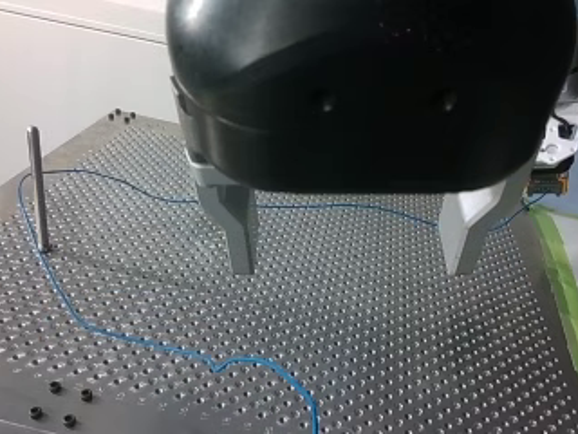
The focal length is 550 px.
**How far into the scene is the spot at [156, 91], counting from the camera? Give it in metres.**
The camera is 1.562 m from the spot at [156, 91].

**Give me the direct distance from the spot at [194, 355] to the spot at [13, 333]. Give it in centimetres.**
Just about 17.8 cm.

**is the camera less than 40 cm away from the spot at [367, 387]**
nope

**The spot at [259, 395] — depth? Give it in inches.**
The depth is 20.9 in.

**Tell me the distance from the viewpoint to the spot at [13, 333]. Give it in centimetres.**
I'd estimate 55.5 cm.

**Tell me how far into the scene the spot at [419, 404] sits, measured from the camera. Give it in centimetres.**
Its depth is about 55.1 cm.

